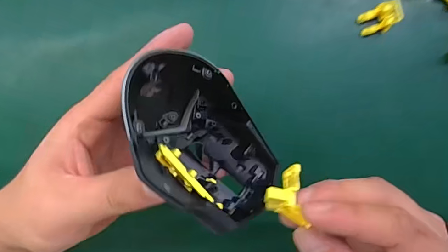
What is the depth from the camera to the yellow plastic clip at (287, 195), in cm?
19.6
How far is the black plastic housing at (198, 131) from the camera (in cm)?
22.0
